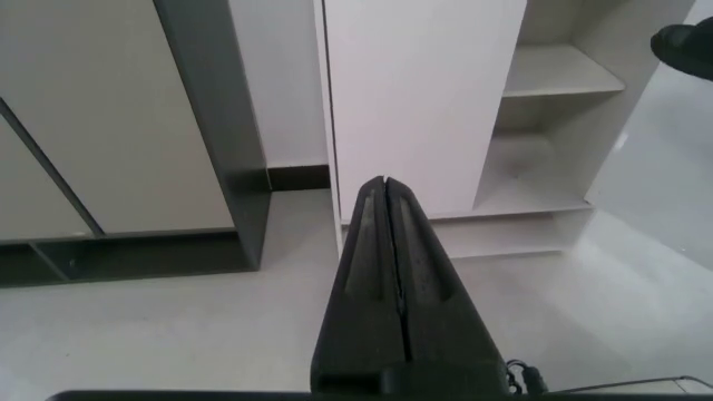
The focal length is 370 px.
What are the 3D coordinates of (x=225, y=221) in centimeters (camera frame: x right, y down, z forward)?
(-21.4, 2.6, 59.2)

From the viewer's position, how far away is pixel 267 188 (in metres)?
0.82

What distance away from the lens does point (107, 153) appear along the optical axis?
49.3cm

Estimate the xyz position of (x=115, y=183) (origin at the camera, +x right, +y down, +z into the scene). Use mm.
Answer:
(-353, -32, 527)

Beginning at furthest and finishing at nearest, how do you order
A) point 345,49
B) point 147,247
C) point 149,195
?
point 147,247
point 149,195
point 345,49

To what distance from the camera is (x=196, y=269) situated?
0.67 metres

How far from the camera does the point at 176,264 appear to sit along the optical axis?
676 millimetres

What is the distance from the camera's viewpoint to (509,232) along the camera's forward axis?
0.72m

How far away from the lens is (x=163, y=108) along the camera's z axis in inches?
17.93

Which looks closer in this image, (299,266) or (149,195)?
(149,195)

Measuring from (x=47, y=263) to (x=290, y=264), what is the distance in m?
0.41

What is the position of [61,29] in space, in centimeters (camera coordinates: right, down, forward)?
(-31.8, -18.9, 38.9)

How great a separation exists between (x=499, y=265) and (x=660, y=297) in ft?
0.92

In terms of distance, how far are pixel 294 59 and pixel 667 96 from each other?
570 mm

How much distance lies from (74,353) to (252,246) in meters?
0.33

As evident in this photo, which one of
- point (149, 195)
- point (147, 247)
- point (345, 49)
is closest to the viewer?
point (345, 49)

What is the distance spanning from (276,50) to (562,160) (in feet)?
1.88

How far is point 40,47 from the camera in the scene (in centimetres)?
39.9

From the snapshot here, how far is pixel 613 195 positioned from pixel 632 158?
0.230 feet

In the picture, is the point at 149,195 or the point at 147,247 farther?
the point at 147,247

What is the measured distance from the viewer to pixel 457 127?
50.3 centimetres

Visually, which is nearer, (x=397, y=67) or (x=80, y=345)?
(x=397, y=67)

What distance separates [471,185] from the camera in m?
0.58
